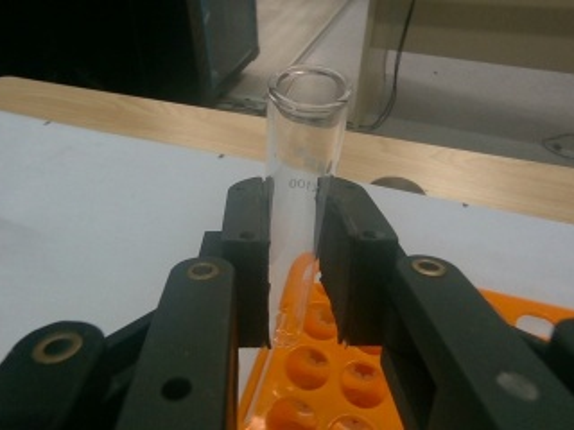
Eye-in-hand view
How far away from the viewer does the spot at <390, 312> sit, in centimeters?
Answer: 7.9 centimeters
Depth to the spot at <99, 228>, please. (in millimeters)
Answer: 282 millimeters
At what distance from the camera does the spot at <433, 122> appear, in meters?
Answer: 1.652 meters
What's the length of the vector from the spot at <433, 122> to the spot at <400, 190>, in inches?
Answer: 58.4 inches
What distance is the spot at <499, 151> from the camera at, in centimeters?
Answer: 150.4 centimeters
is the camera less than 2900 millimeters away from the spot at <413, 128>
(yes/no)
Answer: yes
